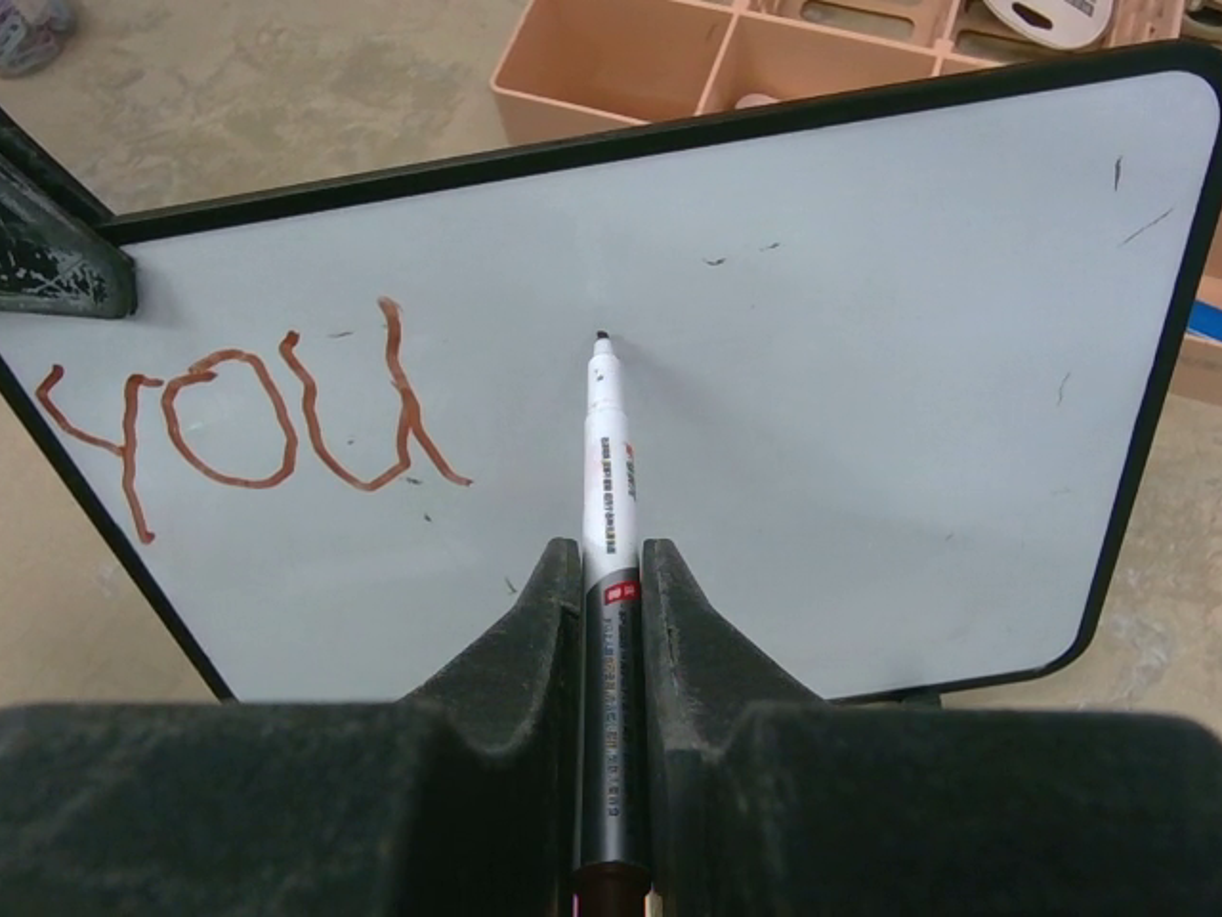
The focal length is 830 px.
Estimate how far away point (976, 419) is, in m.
0.226
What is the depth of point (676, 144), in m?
0.179
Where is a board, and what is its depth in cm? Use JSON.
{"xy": [881, 268], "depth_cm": 19.9}
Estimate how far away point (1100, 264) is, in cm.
20.1
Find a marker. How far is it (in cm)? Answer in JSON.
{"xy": [611, 520], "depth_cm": 14.6}
